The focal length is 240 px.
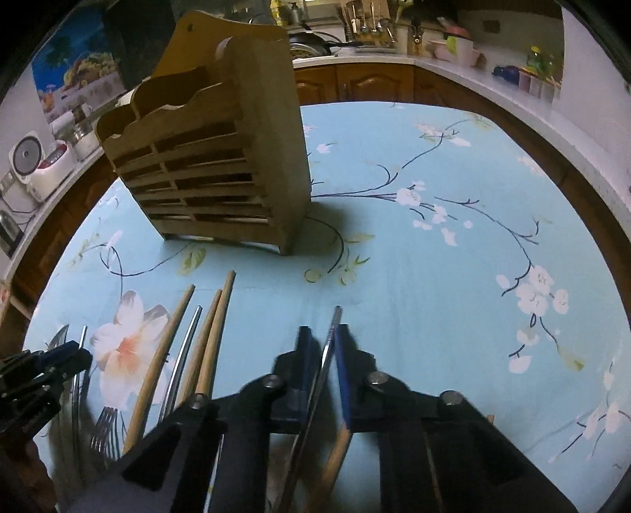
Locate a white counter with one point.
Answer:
(513, 90)

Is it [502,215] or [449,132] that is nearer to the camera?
[502,215]

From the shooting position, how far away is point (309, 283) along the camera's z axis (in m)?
0.148

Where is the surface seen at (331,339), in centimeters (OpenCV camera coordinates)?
(0.6, 3.6, 12.4)

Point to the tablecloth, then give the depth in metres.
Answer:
(434, 277), 0.137 metres

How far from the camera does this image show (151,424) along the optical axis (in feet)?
0.328

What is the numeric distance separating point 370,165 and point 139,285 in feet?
0.791

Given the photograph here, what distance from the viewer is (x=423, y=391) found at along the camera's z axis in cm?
10.1

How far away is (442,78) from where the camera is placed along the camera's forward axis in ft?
1.743

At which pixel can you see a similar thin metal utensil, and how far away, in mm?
[329,347], 123 mm

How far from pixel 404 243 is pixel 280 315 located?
93mm

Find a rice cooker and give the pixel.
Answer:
(35, 165)

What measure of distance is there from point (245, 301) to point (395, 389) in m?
0.104

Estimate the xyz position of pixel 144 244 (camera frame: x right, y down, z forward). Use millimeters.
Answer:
(-180, -27, 201)

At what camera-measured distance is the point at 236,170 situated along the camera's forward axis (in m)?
0.118

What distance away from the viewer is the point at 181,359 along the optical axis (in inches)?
4.96

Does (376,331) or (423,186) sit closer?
(376,331)

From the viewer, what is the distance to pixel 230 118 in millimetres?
91

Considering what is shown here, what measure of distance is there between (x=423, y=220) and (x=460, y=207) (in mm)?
41

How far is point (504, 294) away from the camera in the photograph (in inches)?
4.76

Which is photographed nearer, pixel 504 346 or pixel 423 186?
pixel 504 346
